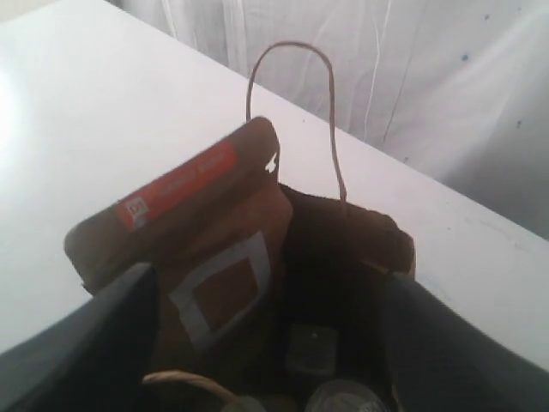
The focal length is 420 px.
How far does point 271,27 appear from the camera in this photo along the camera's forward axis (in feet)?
2.800

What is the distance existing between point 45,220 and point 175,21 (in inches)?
24.99

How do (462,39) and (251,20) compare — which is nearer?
(462,39)

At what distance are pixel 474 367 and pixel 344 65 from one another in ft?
2.476

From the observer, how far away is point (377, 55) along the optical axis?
0.708 metres

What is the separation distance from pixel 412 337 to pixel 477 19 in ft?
1.955

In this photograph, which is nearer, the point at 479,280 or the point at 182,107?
the point at 479,280

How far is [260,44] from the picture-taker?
0.905m

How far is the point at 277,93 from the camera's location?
95.4 cm

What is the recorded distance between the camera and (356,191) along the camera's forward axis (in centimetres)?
63.3

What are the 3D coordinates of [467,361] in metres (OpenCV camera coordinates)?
(0.032, 0.029, 0.070)

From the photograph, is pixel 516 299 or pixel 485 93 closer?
pixel 516 299

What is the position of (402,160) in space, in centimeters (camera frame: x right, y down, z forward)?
(24.5, -5.1, 80.6)

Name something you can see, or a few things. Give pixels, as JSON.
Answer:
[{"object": "pouch", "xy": [207, 227]}, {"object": "small dark box", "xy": [311, 347]}, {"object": "round lid", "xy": [343, 396]}]

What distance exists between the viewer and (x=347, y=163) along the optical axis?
672mm

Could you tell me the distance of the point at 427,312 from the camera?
0.284 ft

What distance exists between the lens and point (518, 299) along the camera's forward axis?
0.515 metres

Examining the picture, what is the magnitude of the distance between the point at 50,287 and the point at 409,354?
57.3 centimetres
